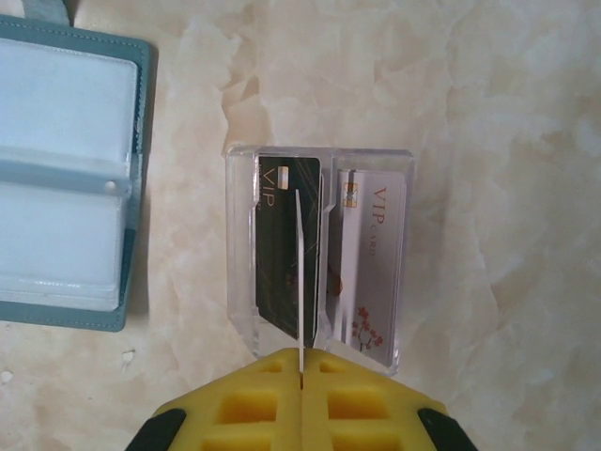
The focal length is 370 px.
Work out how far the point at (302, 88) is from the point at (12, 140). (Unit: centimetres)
about 15.4 cm
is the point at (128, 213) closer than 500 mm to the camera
yes
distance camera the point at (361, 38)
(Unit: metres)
about 0.201 m
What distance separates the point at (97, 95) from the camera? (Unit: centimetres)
about 18.9 cm
